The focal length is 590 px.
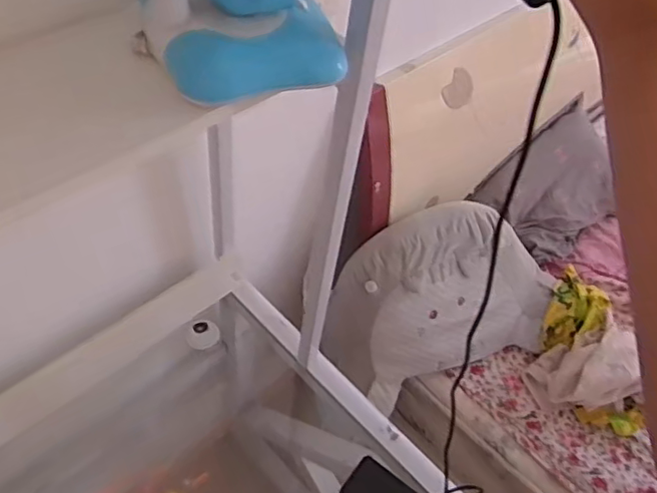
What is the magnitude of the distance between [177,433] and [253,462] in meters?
0.225

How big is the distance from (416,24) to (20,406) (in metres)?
1.039

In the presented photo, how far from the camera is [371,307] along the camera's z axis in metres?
1.179

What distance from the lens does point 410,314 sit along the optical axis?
120.7cm

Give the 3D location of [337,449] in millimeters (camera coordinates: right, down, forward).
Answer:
(17, 400, 1162)

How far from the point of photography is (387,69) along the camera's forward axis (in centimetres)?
113.5

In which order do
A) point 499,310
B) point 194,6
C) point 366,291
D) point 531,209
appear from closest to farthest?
point 194,6
point 366,291
point 499,310
point 531,209

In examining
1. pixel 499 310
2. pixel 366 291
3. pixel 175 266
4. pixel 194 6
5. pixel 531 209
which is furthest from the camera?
pixel 531 209

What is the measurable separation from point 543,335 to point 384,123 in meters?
0.580

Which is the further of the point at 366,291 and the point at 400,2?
the point at 366,291

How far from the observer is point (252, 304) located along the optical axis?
41.29 inches

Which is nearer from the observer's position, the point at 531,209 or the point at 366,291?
the point at 366,291

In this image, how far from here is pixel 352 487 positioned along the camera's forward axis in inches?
33.70

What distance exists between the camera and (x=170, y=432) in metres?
1.324

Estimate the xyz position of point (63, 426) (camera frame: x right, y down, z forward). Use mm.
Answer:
(-542, 368, 1200)

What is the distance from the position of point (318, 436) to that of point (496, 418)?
0.366 meters

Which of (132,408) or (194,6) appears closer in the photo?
(194,6)

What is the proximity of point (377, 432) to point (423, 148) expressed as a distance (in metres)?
0.713

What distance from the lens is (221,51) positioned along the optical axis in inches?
18.66

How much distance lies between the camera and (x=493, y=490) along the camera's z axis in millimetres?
1229

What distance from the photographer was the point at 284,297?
108.9cm

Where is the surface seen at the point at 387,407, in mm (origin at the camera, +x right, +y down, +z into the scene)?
(125, 344, 1260)

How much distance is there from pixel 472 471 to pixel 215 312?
635 mm
